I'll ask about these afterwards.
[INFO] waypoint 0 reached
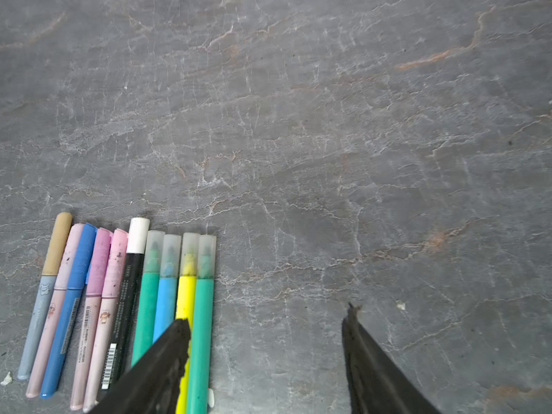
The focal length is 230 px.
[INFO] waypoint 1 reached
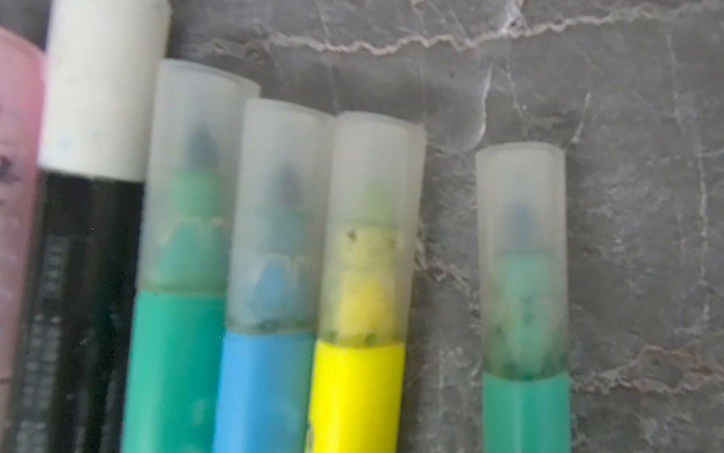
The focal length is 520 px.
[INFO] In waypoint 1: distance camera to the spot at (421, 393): 99 mm
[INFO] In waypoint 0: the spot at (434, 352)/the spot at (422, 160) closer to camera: the spot at (434, 352)
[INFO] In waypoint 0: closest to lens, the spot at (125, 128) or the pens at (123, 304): the pens at (123, 304)
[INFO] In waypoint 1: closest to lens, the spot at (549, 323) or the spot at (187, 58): the spot at (549, 323)
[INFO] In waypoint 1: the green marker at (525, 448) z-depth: 78 mm
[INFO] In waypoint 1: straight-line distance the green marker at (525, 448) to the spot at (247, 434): 46 mm
